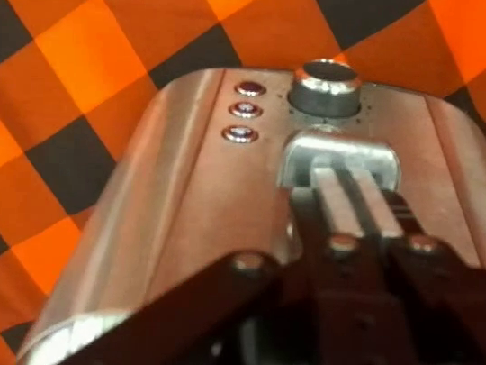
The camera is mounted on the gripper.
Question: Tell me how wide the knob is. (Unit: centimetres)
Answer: The knob: about 2.2 centimeters.

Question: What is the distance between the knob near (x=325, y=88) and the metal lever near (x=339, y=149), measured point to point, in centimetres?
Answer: Looks like 4.7 centimeters.

